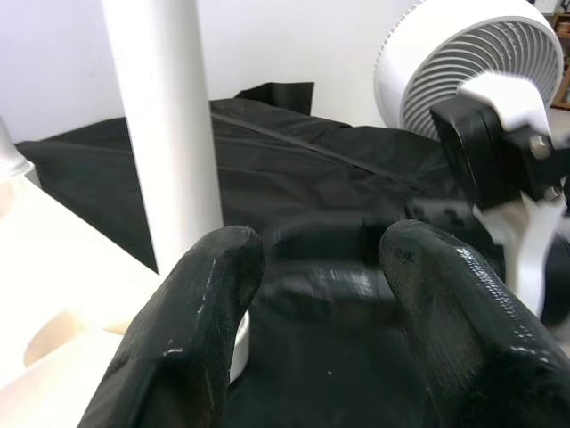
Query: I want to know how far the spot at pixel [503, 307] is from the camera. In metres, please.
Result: It's about 0.060 metres away.
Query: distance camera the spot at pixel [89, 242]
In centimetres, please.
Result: It's roughly 27.8 centimetres from the lens.
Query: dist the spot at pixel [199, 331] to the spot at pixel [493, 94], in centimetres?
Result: About 14.2 centimetres apart.
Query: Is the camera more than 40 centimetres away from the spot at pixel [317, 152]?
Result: Yes
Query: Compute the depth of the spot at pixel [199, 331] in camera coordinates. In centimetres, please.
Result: Close to 6.0 centimetres.
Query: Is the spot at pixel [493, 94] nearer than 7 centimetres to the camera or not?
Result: No
